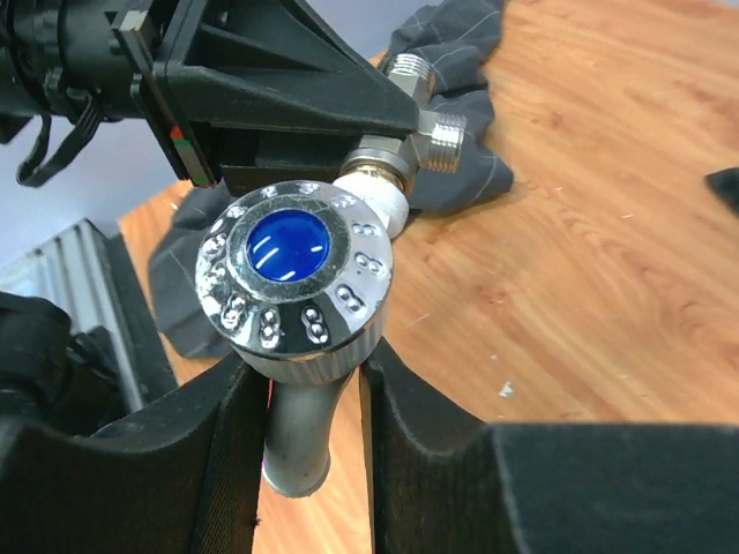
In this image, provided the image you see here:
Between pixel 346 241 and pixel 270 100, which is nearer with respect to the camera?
pixel 346 241

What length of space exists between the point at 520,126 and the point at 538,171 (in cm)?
7.2

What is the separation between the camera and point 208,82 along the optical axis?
152mm

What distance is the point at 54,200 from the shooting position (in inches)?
24.00

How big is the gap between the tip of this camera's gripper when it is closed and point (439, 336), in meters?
0.278

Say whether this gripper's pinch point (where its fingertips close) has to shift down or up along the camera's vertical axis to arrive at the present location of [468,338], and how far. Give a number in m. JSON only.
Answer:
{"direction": "down", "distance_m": 0.031}

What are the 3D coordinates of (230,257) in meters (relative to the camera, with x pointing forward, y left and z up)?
(0.091, 0.026, 0.004)

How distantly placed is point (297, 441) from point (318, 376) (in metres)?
0.031

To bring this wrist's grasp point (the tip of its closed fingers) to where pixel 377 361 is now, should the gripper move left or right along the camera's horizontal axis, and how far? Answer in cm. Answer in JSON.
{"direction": "right", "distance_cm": 1.7}

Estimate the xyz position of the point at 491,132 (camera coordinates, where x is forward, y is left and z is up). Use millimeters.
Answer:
(544, -131, 157)

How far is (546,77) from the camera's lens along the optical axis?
22.52 inches

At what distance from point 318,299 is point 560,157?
46.8 centimetres

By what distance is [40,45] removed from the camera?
178 mm

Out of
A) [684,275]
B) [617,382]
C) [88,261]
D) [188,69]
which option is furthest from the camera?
[88,261]

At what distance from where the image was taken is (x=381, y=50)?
71.0cm

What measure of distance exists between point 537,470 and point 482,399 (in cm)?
36.0

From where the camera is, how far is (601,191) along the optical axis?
0.461 metres

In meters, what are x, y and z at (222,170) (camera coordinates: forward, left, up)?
(0.194, 0.059, 0.042)

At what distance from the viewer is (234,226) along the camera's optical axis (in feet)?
0.307

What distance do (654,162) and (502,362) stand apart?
0.243m

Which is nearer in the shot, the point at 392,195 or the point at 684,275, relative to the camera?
the point at 392,195

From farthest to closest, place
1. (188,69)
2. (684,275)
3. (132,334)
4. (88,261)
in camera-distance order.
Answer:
1. (88,261)
2. (132,334)
3. (684,275)
4. (188,69)

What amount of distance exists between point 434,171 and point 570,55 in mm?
261

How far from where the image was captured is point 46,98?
0.190 metres

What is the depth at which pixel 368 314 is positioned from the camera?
89 millimetres

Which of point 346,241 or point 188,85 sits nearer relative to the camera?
point 346,241

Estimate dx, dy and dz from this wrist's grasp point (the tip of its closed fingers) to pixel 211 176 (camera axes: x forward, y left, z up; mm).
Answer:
(45, 47, 59)
